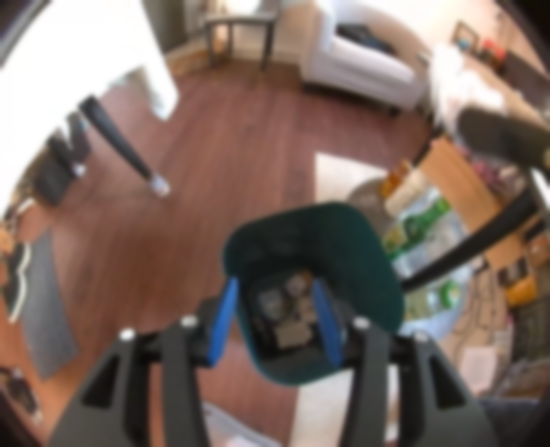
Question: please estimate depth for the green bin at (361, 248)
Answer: 32.8 cm

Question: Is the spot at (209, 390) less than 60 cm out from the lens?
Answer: Yes

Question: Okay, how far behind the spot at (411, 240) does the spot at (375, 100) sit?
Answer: 74.9 cm

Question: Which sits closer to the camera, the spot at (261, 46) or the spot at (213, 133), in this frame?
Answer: The spot at (213, 133)

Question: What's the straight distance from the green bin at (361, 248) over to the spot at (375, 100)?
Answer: 127.8 cm

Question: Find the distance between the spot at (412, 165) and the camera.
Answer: 43.6 cm

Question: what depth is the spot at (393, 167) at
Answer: 78.8 cm

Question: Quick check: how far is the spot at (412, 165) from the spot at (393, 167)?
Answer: 40.5 cm

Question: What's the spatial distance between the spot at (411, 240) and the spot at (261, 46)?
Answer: 164.7 cm

